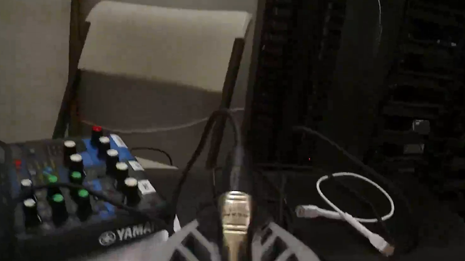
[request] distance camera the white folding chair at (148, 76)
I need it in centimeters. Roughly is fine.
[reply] 83
